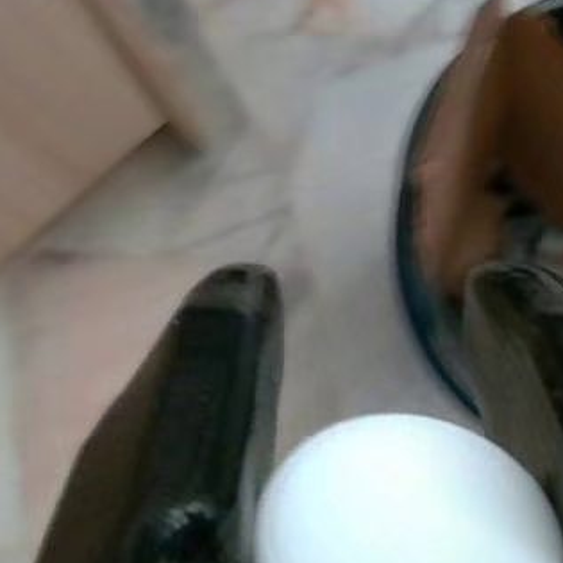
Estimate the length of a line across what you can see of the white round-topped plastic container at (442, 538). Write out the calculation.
Physical size ≈ 2.6 cm
Opposite edges: (258, 538), (562, 538)
Size in the image = 562 - 258 = 304 px
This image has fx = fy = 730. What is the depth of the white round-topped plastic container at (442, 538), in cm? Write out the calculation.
Distance from the camera = focal length * physical size / size in the image = 730 * 2.6 / 304 = 6.2 cm
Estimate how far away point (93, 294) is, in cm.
76.5
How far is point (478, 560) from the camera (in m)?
0.060
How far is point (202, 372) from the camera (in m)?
0.064
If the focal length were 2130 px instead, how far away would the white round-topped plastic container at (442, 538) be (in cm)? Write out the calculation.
Distance from the camera = focal length * physical size / size in the image = 2130 * 2.6 / 304 = 18.2 cm
